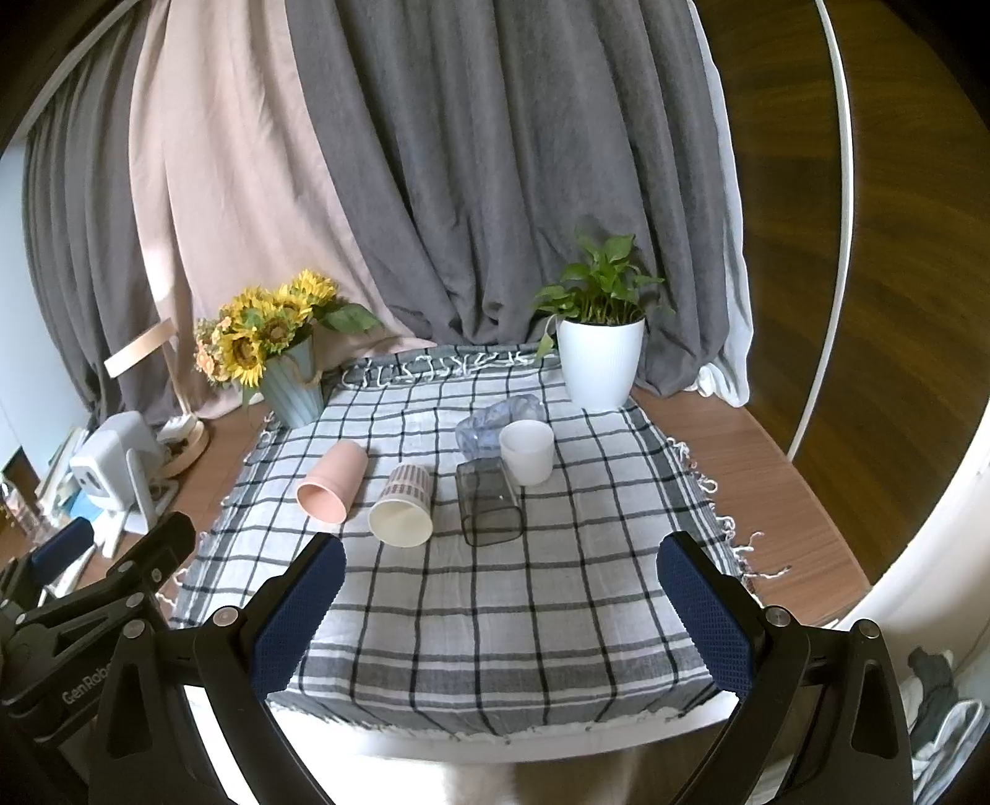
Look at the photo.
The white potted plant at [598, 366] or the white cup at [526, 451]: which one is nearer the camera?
The white cup is closest.
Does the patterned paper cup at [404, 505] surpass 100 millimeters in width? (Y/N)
N
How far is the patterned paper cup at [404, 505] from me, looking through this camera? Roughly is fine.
Estimated at 41 centimeters.
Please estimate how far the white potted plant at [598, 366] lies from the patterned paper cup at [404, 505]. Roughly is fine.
My estimate is 34 centimeters.
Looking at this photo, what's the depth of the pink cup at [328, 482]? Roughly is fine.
I'd estimate 43 centimeters.
